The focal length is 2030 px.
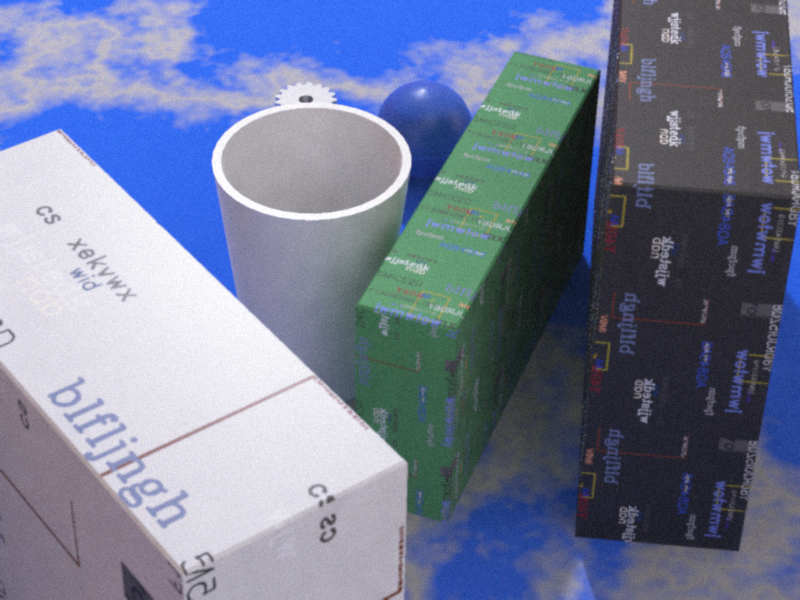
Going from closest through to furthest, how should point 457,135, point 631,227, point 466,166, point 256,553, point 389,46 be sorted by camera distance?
point 256,553 → point 631,227 → point 466,166 → point 457,135 → point 389,46

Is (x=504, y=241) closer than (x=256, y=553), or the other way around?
(x=256, y=553)

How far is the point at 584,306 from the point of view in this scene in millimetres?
829

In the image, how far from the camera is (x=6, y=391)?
0.483 metres

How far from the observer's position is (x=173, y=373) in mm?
478

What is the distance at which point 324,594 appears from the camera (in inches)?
18.30

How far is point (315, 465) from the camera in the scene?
45.5 cm

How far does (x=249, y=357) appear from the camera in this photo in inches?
19.01

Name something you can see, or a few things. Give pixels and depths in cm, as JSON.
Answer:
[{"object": "cup", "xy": [311, 252], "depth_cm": 72.0}]

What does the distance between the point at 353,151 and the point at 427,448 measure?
12.5 cm

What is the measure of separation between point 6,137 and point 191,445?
485mm

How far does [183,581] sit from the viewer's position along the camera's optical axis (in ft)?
1.413

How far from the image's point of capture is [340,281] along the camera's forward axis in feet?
2.407

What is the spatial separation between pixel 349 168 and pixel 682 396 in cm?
16.8

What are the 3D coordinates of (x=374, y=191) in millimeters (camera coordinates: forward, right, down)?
(770, -10, -41)

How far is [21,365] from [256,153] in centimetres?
29.4

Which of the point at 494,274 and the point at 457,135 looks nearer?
the point at 494,274

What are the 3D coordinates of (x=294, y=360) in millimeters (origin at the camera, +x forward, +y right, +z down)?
(482, -25, 14)
